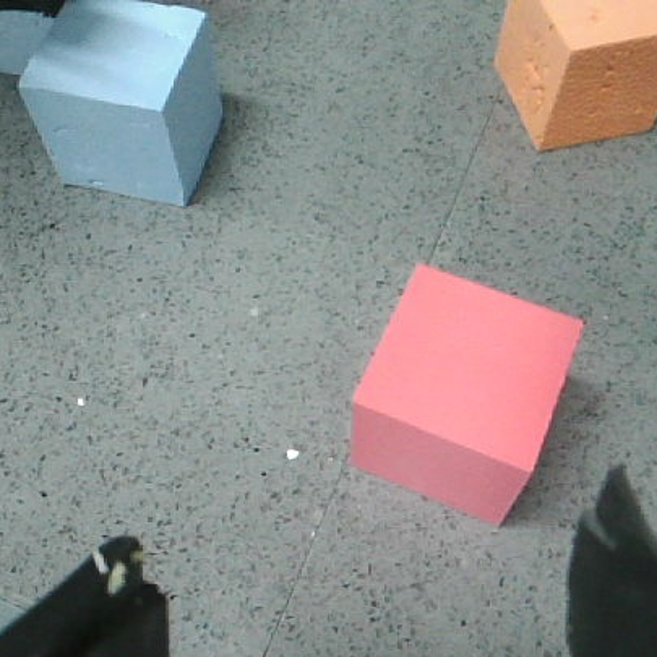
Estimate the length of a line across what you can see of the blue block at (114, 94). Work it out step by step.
Real size ≈ 9.1 cm
Opposite edges: (22, 79), (222, 112)
Size in the image = √((222 - 22)² + (112 - 79)²) = 203 px
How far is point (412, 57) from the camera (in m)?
0.417
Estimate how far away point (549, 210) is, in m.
0.371
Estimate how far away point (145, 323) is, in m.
0.341
